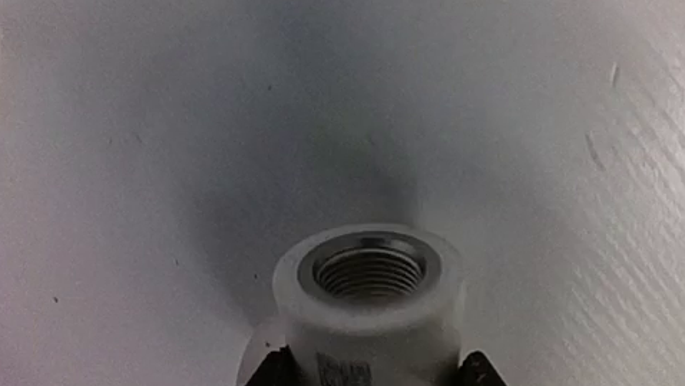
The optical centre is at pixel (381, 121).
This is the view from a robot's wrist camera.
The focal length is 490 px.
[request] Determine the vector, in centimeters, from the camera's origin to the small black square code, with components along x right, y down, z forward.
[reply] (-0.6, 4.5, 7.7)
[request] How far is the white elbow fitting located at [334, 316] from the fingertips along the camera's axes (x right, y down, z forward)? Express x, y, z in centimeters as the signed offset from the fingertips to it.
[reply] (-0.8, -1.9, -1.6)
